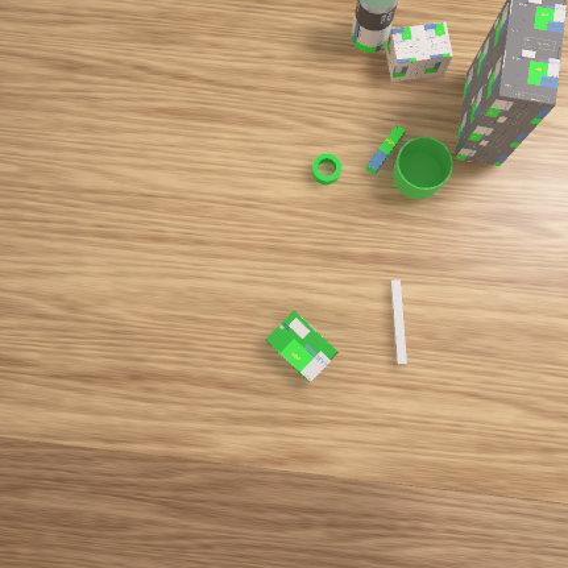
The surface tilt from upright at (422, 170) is 90 degrees.
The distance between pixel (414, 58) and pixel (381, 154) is 0.17 m.
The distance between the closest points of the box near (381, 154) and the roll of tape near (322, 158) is 0.04 m.
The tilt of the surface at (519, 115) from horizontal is 90 degrees.
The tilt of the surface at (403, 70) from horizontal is 90 degrees.
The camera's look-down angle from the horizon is 80 degrees.
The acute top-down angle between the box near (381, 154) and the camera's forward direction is 38 degrees.
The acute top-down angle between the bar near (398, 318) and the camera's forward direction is 0 degrees.
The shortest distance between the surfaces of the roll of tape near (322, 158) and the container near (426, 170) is 0.09 m.
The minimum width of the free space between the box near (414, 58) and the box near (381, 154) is 0.09 m.
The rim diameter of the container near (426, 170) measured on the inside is 0.09 m.
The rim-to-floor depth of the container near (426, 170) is 0.05 m.
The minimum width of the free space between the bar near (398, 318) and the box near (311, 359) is 0.09 m.
